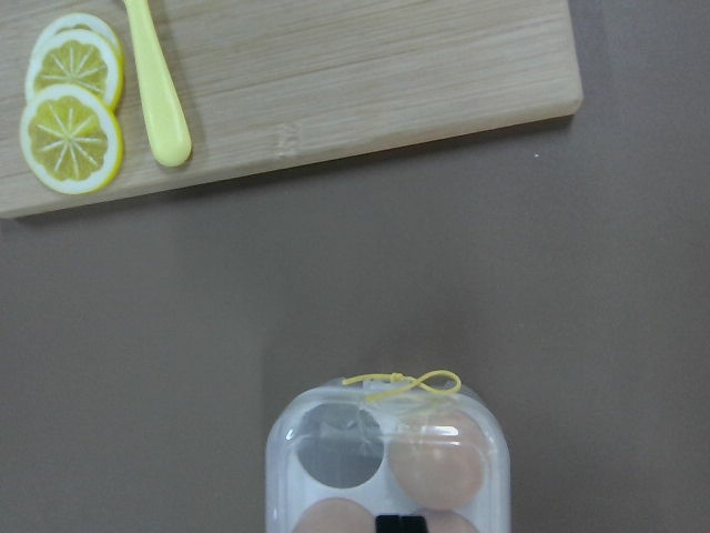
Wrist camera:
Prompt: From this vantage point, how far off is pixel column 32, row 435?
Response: 31.4 centimeters

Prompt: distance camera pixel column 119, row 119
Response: 28.5 centimeters

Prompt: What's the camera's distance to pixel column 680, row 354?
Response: 24.9 centimeters

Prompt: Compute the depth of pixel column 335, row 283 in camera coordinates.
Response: 28.1 centimeters

